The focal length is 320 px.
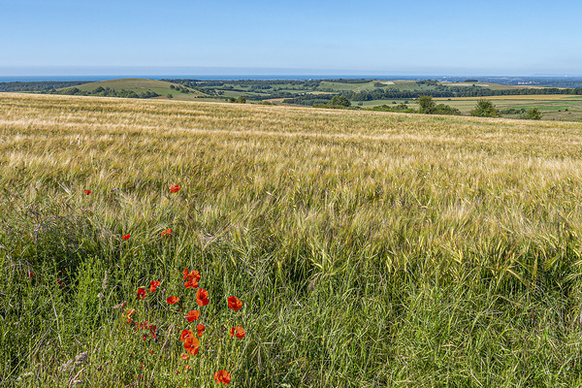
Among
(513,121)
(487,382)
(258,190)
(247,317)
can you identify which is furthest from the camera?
(513,121)

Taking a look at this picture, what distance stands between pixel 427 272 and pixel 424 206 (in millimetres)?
1212

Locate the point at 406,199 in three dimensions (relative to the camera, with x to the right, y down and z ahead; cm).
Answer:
(115, 5, 314)

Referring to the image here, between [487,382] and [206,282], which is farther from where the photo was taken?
[206,282]

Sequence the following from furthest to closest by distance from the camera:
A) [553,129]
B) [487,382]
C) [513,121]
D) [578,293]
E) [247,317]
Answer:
[513,121]
[553,129]
[578,293]
[247,317]
[487,382]

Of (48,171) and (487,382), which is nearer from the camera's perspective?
(487,382)

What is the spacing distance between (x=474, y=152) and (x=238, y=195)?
22.2ft

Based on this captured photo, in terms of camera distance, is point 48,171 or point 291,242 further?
point 48,171

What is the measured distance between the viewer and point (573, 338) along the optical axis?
1.32m

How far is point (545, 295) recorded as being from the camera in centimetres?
159

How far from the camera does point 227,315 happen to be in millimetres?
1393

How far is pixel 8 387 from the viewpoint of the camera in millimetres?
1060

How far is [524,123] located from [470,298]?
3519 centimetres

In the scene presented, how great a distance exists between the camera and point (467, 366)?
4.02ft

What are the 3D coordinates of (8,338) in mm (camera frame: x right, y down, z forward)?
(-1102, 561, 1234)

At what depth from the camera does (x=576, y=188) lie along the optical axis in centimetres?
340

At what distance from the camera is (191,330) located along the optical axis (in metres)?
1.26

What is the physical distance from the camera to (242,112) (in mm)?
26750

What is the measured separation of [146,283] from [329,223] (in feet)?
3.78

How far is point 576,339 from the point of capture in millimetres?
1301

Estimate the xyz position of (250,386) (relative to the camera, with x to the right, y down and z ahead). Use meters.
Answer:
(-0.14, 0.67, 1.10)

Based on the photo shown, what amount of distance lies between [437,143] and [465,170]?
6339 millimetres

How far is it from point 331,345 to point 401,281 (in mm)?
643
